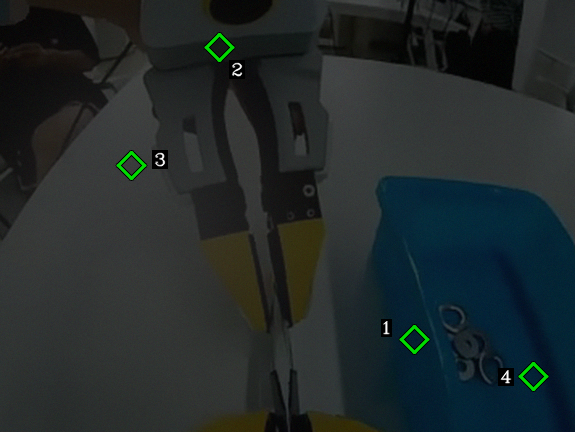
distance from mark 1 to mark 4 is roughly 89 mm
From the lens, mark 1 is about 130 mm away.
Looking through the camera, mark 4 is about 136 mm away.
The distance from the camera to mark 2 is 129 mm.
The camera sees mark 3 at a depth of 271 mm.
